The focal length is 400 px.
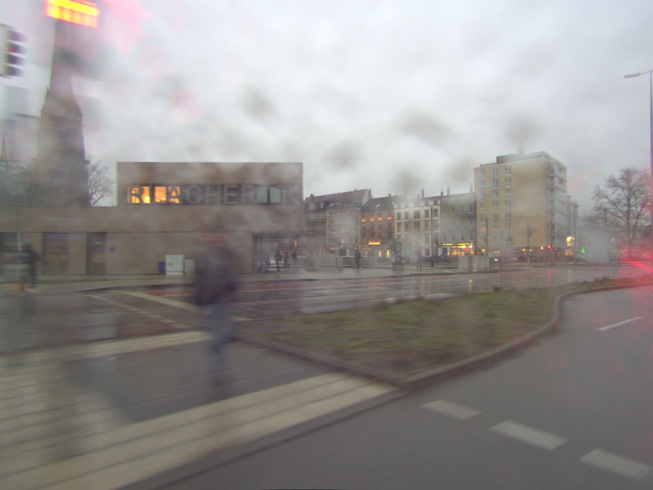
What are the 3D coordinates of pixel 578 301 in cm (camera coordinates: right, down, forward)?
(752, 162, 1246)

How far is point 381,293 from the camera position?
10369 mm

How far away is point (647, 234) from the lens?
2518cm

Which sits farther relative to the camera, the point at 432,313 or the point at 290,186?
the point at 290,186

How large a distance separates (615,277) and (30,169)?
25.3 meters

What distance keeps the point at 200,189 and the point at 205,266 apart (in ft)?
81.0

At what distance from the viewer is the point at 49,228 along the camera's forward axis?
1044 inches

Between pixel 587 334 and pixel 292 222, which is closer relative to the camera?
pixel 587 334

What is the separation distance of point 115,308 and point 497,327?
26.1 metres

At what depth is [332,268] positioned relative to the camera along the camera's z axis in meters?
37.1

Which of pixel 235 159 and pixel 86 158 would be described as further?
pixel 235 159

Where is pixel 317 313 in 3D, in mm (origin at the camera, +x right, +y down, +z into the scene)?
(-191, 1384, 8435)

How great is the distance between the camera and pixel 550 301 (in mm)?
11610

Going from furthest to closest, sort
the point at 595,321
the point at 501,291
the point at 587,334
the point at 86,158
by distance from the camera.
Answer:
the point at 501,291, the point at 595,321, the point at 587,334, the point at 86,158

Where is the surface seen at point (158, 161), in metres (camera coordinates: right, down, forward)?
(-11.67, -5.53, 27.25)

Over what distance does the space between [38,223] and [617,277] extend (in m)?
35.2

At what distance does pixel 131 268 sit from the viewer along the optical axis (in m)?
27.2

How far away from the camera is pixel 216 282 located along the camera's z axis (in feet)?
14.9

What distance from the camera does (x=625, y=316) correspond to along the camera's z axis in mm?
9676

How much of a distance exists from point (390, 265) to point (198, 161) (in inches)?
748

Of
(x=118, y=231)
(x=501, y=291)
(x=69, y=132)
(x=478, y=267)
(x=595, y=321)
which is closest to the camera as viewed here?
(x=69, y=132)

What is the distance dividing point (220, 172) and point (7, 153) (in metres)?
23.1

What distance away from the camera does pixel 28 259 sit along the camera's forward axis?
1306cm
